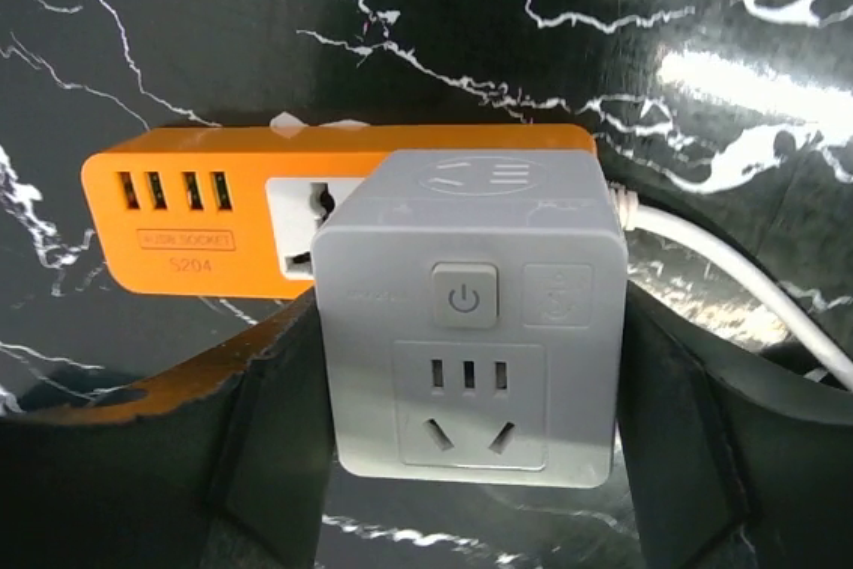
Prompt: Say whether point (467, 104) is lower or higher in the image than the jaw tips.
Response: higher

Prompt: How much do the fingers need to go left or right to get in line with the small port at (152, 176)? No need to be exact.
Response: left 10 cm

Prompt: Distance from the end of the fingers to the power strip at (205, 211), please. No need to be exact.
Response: 9 cm

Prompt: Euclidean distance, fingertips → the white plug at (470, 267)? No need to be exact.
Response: 4 cm

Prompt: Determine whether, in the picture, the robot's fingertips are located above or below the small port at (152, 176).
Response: below

